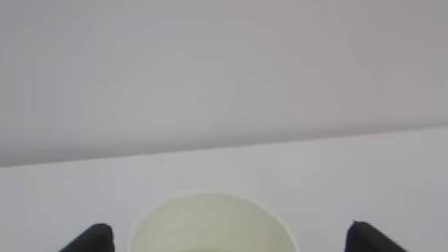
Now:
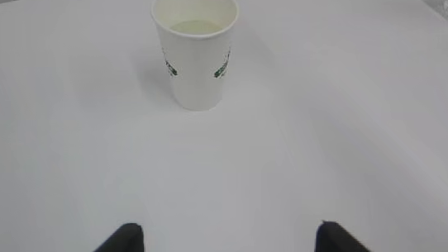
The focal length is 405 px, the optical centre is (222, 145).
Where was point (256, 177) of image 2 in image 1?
out of view
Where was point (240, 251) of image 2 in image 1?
out of view
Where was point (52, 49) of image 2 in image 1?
out of view
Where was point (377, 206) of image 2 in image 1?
out of view
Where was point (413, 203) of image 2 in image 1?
out of view
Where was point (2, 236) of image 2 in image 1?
out of view
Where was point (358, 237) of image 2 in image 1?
out of view
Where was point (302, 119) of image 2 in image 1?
out of view
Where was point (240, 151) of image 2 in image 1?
out of view
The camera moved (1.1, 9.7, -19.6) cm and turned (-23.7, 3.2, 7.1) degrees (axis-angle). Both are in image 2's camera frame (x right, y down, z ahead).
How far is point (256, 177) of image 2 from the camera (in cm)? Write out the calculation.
Match in image 1: out of view, so can't triangulate
Depth by eye ~ 40.9 cm
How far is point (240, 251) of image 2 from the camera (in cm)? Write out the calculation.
Match in image 1: out of view, so can't triangulate
Depth by eye ~ 35.9 cm
